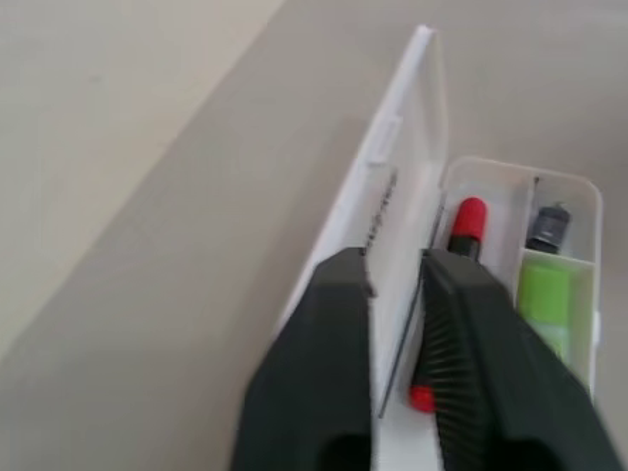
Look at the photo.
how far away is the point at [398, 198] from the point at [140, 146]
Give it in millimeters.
221mm
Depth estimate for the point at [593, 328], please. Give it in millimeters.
238mm
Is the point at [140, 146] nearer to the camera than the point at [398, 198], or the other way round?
The point at [398, 198]
